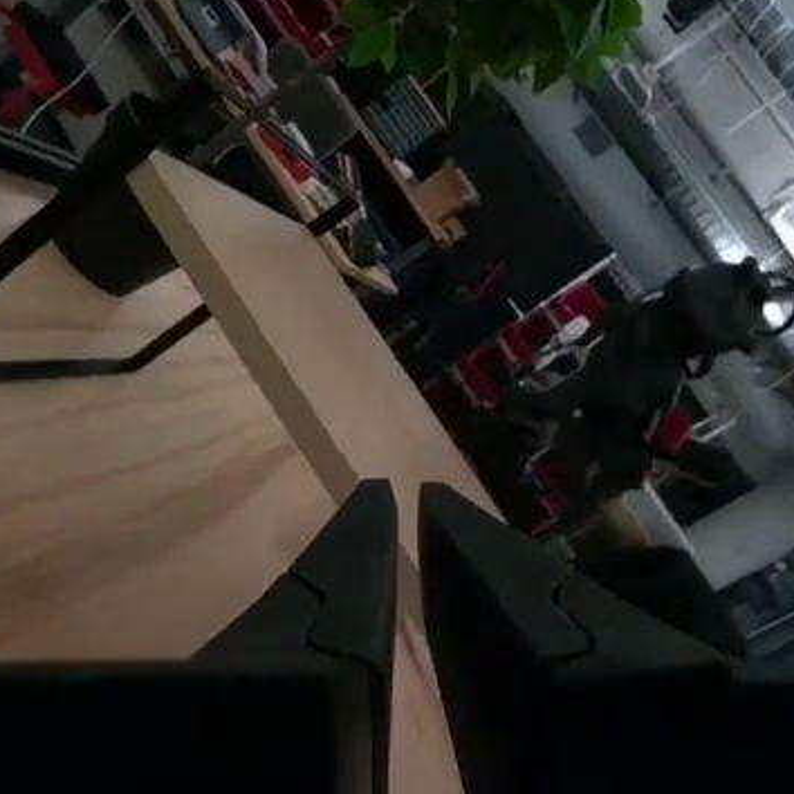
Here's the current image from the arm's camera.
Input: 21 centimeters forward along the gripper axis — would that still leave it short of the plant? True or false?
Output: True
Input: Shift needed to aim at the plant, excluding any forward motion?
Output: Roughly 10.8 centimeters right and 11.1 centimeters up.
